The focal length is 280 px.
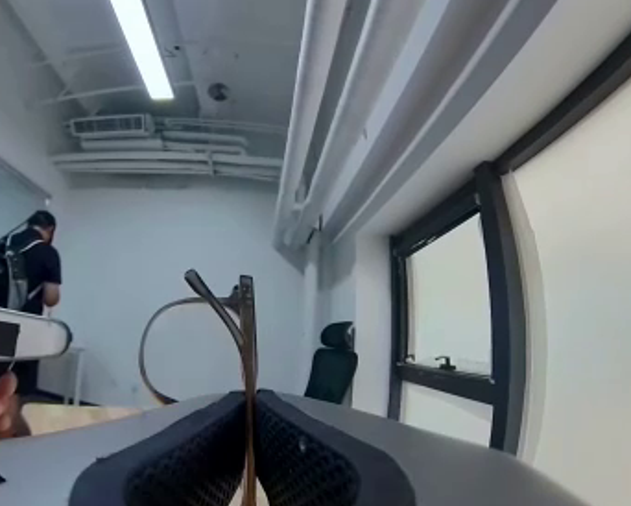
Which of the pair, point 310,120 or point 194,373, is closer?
point 310,120

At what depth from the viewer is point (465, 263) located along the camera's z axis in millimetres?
1307

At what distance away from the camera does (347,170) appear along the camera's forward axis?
5.395 ft

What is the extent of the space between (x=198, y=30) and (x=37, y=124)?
2073 mm

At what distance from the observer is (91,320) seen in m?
2.252

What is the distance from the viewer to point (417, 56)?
2.935 ft

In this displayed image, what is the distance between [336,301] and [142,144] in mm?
2398

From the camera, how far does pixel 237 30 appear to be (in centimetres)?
178.1

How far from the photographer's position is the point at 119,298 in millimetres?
2388

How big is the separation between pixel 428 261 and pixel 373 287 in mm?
397

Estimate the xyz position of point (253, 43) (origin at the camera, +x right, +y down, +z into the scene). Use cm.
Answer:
(-42.0, -170.1, 191.6)

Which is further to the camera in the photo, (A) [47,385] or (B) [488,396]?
(A) [47,385]

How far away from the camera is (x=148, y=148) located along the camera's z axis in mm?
2397

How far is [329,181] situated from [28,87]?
10.358ft

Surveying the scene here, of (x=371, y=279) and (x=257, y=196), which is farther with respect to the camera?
(x=257, y=196)

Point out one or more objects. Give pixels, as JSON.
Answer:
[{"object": "glasses", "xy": [216, 329]}]

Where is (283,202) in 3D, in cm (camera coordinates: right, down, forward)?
(-21.8, -35.6, 192.8)

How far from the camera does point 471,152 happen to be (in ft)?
3.440
